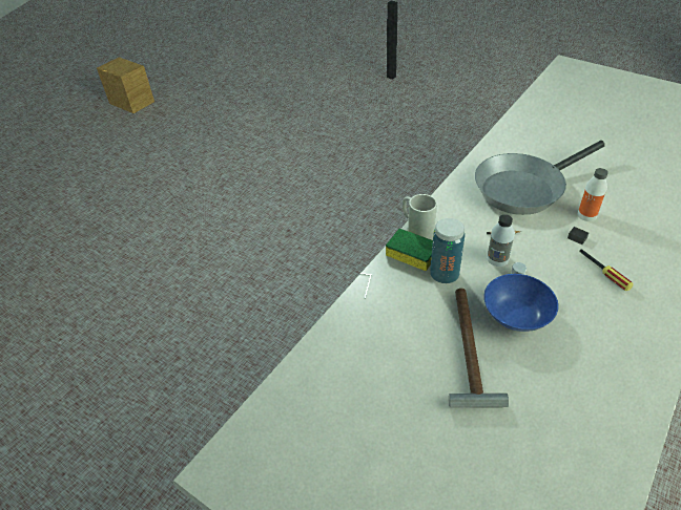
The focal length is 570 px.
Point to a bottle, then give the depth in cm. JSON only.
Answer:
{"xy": [500, 241], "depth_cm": 129.3}

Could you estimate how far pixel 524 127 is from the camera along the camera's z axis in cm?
176.8

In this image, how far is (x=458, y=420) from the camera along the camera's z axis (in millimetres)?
1072

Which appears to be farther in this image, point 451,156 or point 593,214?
point 451,156

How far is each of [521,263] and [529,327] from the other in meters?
0.169

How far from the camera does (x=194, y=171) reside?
110.02 inches

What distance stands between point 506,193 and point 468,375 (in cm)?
61.0

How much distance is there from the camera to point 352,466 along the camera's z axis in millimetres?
1020

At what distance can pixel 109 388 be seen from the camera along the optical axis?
6.358ft

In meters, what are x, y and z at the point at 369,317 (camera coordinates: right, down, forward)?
(0.065, 0.137, 1.258)

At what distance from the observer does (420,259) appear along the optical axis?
1330mm

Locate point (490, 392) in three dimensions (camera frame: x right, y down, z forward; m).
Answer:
(0.287, 0.264, 1.087)

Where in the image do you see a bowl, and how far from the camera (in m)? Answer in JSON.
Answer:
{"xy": [520, 302], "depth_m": 1.261}

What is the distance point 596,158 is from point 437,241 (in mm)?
713

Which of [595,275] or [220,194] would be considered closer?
[595,275]

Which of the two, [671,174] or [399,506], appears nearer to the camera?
[399,506]

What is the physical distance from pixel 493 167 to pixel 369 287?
55.7cm

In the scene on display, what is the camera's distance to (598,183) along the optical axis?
4.491 feet

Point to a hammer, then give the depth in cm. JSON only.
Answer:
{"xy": [472, 365], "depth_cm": 112.6}

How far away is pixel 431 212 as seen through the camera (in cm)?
135.5
